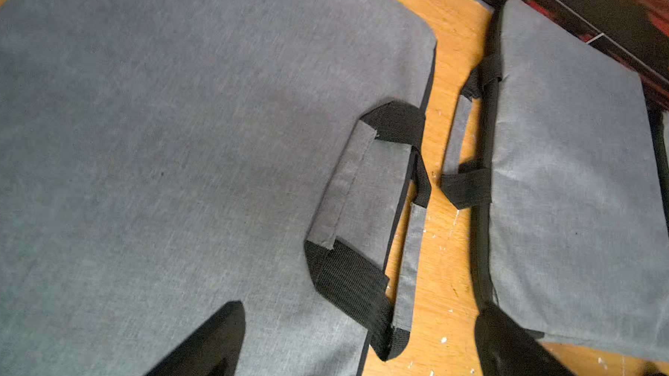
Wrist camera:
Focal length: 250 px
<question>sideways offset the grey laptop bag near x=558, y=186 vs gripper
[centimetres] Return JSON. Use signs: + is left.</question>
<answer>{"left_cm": -23.2}</answer>
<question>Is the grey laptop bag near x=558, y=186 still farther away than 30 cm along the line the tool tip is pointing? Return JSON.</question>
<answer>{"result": false}</answer>
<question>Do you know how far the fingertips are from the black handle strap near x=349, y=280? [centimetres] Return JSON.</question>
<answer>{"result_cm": 8.1}</answer>
